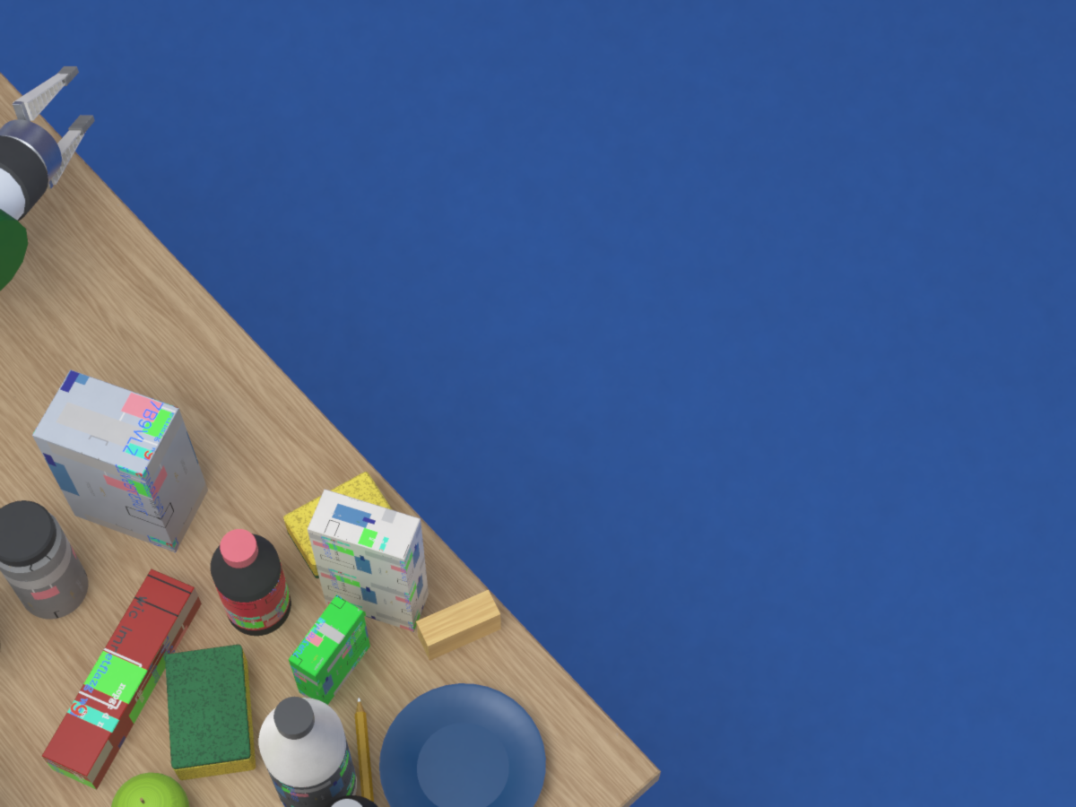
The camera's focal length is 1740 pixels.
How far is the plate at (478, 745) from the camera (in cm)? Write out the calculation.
True span ≈ 13.8 cm
Endpoints: (382, 745), (542, 745)
Apparent span = 542 − 382 = 160 px
Depth = focal length × true span / apparent span = 1740 × 13.8 / 160 = 150.1 cm
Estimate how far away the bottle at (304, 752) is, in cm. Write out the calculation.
True span ≈ 6.4 cm
Endpoints: (266, 767), (344, 737)
Apparent span = √((344 − 266)² + (767 − 737)²) = 84 px
Depth = focal length × true span / apparent span = 1740 × 6.4 / 84 = 132.6 cm
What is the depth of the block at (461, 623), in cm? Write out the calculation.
True span ≈ 7.3 cm
Endpoints: (420, 642), (496, 608)
Apparent span = √((496 − 420)² + (642 − 608)²) = 83 px
Depth = focal length × true span / apparent span = 1740 × 7.3 / 83 = 153.0 cm
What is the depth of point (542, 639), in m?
2.41
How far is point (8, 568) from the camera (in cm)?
145.7
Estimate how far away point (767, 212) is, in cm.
275.3
